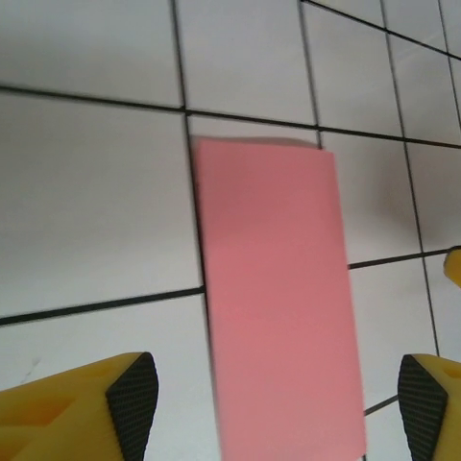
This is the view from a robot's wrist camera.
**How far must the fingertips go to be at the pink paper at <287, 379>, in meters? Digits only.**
0.144

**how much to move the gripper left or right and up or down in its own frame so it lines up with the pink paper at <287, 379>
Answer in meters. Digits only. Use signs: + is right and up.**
(0.007, -0.107)

